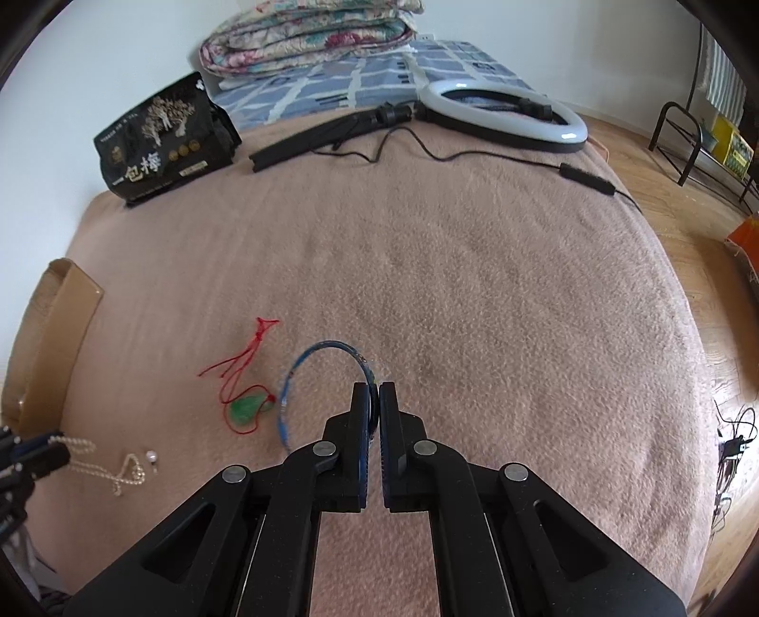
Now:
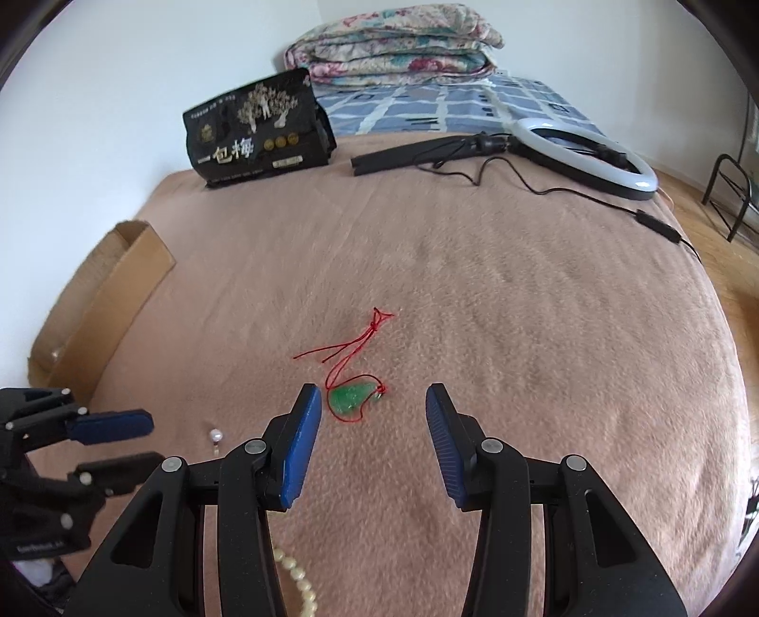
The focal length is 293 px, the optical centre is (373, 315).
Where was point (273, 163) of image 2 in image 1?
[180, 173]
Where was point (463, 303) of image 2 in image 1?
[347, 297]
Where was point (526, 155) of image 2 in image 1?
[434, 120]
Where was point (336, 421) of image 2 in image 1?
[235, 434]
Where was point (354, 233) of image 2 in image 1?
[247, 237]
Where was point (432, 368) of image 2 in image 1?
[316, 371]
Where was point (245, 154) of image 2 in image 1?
[154, 169]
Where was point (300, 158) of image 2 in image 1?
[204, 162]
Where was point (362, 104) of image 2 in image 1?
[275, 89]
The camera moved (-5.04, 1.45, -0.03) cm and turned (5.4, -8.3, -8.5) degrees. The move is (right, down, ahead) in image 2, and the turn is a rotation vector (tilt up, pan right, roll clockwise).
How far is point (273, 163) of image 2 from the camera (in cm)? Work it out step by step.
Match in image 1: (180, 173)
Lens distortion: too large to triangulate
Depth by eye ≈ 36.7 cm
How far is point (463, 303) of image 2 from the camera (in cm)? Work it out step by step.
Match in image 1: (347, 297)
Lens distortion: small
Corrected for the turn = (347, 297) rotated by (-5.4, 8.3, 8.5) degrees = (390, 324)
Shift in x = 390 − 463 = -73 px
Pixels from centre = 390 − 373 = 17 px
Depth = (focal length × move right − pixels from centre × move ahead) / shift = (293 × (-5.04) − 17 × (-0.03)) / (-73) = (-1476.72 − (-0.51)) / (-73) = -1476.21 / (-73) = 20.2 cm
